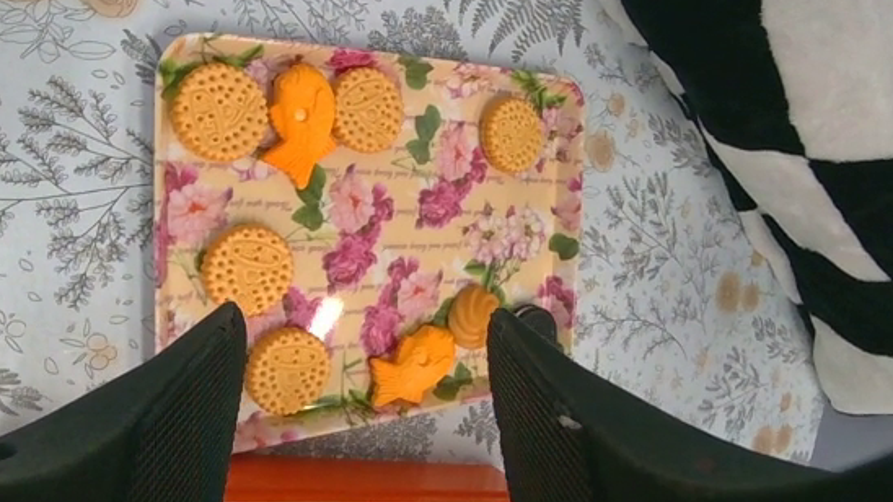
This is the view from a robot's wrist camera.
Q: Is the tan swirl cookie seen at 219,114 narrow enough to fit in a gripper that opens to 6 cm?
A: yes
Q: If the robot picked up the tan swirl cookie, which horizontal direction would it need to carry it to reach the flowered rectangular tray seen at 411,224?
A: right
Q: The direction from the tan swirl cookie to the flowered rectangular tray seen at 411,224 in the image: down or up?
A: down
